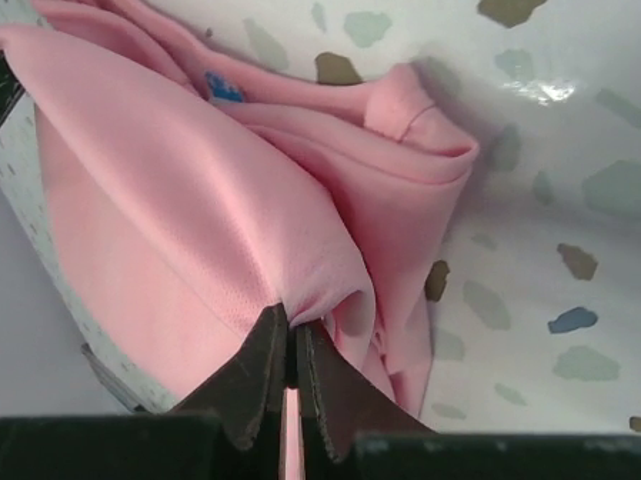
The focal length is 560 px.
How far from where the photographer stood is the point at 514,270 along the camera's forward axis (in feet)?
0.52

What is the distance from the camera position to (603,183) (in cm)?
12.7

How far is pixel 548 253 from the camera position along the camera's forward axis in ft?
0.48

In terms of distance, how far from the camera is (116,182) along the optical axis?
0.564 feet

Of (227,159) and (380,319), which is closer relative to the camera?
(227,159)

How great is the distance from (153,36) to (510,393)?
0.627 feet

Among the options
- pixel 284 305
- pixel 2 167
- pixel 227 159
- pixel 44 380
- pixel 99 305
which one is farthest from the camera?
pixel 44 380

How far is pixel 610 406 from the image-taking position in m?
0.16

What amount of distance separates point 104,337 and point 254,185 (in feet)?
2.04

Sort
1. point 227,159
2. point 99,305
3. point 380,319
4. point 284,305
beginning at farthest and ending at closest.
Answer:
point 99,305, point 380,319, point 227,159, point 284,305

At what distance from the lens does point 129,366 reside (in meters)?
0.68

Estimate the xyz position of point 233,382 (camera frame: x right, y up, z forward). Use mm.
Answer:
(-14, -23, 91)

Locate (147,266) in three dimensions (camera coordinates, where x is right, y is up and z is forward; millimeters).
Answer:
(-73, -11, 236)

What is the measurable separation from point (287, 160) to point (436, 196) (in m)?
0.04

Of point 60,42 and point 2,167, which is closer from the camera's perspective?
point 60,42

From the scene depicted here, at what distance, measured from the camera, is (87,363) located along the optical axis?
87.8cm

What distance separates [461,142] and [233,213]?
0.206 ft

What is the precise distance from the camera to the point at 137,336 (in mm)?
259

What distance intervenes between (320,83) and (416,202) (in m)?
0.05

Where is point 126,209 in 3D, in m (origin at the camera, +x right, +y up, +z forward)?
(-0.060, 0.009, 0.171)

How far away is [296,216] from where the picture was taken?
149 mm

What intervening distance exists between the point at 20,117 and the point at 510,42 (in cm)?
46.4

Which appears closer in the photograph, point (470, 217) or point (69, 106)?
point (470, 217)
